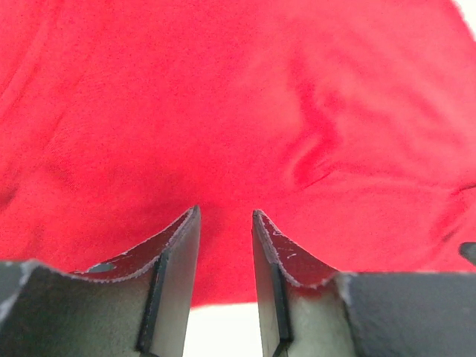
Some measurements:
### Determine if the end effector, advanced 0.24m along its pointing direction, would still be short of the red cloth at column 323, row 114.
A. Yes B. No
B

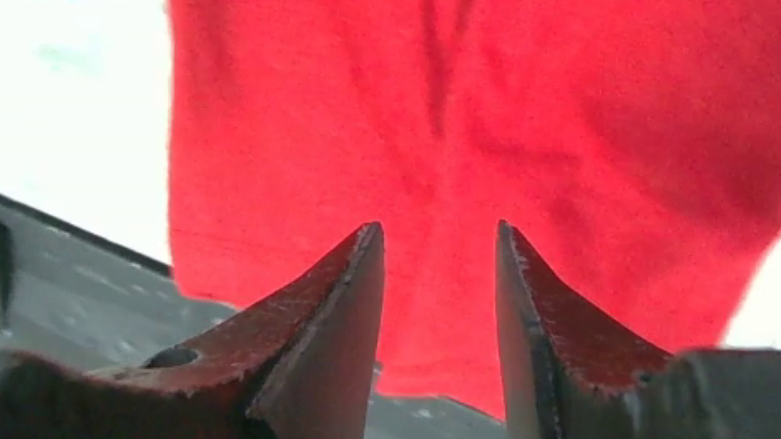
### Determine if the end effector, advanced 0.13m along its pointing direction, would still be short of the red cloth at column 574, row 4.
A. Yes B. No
B

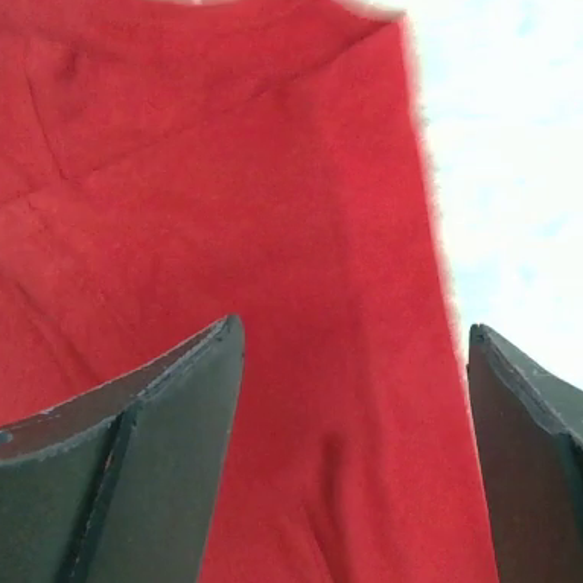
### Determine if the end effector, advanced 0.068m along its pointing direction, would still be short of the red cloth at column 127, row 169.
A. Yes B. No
A

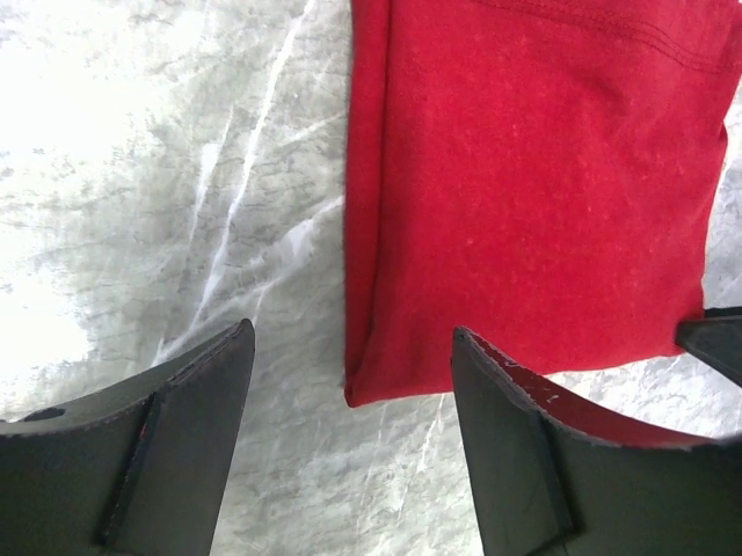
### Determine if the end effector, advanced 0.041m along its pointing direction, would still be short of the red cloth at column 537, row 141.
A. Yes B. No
A

